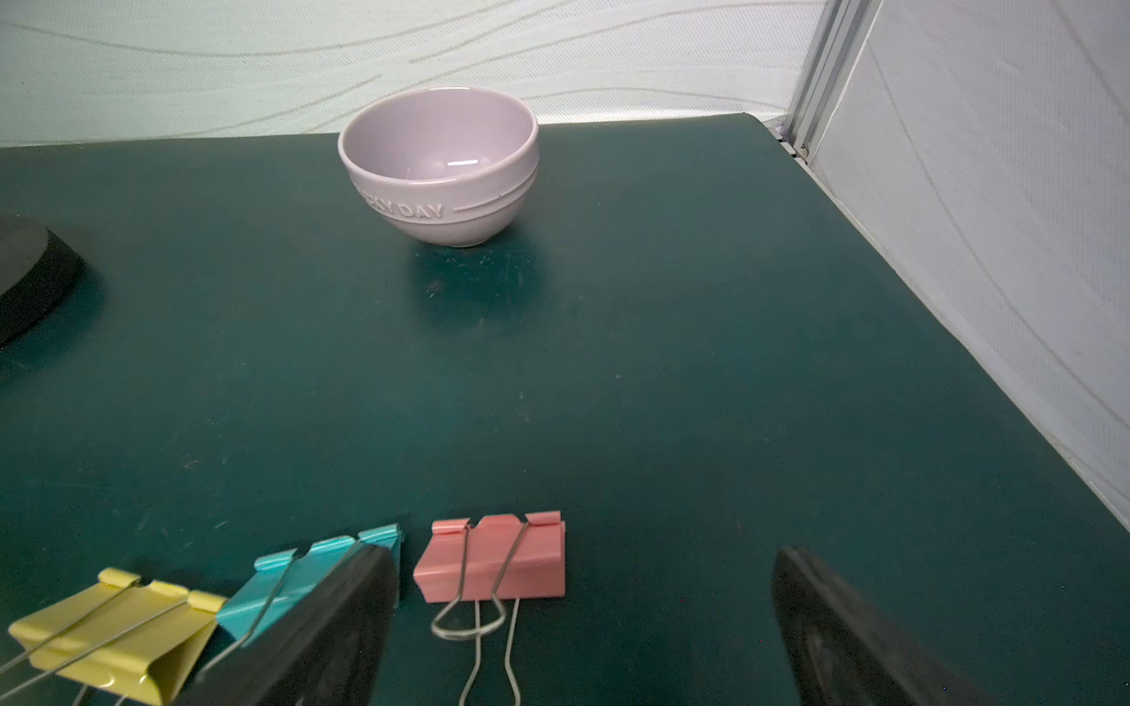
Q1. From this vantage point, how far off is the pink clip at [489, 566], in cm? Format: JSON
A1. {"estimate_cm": 14.7}

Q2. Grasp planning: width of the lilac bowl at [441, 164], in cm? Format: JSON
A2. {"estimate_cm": 11.0}

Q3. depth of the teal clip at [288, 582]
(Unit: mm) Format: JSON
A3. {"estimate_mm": 146}

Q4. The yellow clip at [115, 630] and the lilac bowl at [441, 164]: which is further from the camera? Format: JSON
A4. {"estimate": "lilac bowl"}

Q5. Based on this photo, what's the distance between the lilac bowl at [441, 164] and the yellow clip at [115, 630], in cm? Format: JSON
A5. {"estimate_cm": 27.8}

